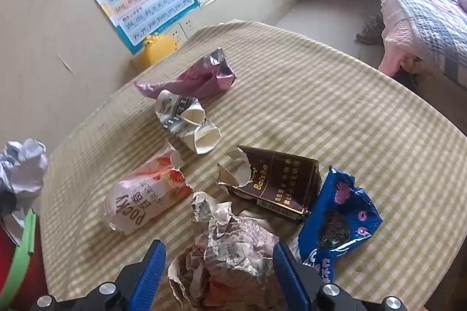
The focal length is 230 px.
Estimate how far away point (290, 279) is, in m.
0.086
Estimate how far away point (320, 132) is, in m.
0.203
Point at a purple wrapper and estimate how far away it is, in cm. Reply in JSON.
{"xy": [196, 80], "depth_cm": 26.2}
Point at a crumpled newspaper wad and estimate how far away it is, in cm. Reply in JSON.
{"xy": [233, 265], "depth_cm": 11.2}
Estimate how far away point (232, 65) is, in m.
0.300
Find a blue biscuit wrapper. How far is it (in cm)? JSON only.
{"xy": [340, 221], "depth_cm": 14.0}
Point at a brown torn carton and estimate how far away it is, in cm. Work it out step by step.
Position in the image: (277, 181)
Edges: (257, 204), (279, 152)
Span in pixels = sqrt((279 - 257)^2 + (204 - 152)^2) = 56 px
Actual span: about 4.6 cm
Distance from the camera = focal length * actual span / span in pixels = 230 * 4.6 / 56 = 18.9 cm
